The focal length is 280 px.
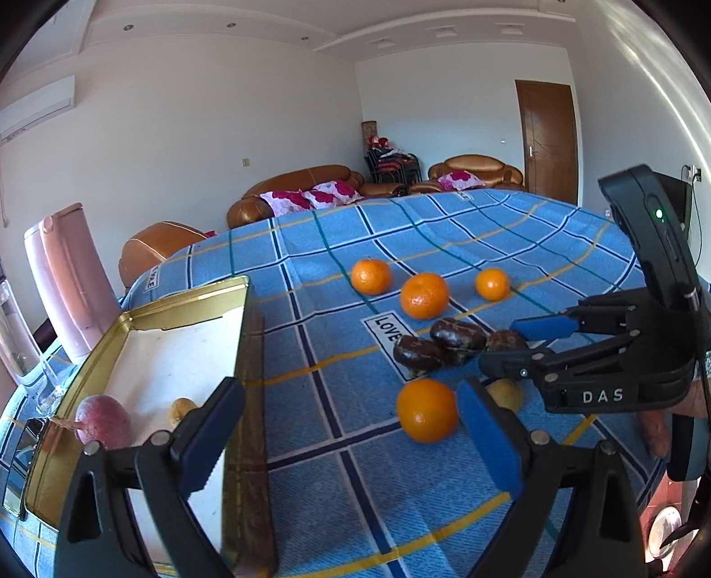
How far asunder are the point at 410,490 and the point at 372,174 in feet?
14.128

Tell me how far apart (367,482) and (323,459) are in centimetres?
3.1

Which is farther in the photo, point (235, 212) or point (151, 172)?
point (235, 212)

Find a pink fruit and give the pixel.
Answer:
(104, 421)

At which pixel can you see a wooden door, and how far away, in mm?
(548,139), 2862 mm

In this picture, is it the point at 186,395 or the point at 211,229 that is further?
the point at 211,229

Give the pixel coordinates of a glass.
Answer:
(49, 383)

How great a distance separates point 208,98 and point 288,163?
131.0cm

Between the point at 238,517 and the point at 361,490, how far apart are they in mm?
70

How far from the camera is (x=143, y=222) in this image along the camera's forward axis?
181.7cm

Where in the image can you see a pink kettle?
(67, 284)

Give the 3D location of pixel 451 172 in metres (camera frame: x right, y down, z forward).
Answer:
(1.316, -1.608, 3.401)

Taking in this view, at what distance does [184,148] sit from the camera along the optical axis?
1974mm

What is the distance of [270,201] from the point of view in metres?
2.430

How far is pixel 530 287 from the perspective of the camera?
0.274 meters

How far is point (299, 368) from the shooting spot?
22.1 cm

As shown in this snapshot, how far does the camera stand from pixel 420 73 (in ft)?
10.712

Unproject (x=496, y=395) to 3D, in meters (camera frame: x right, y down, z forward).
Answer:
(0.087, 0.064, 0.144)

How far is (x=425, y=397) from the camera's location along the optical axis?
0.139 metres

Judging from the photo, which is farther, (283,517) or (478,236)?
(478,236)

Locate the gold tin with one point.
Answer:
[249,356]

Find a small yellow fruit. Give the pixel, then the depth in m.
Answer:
[504,394], 0.144 m

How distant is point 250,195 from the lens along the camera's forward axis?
8.481 ft
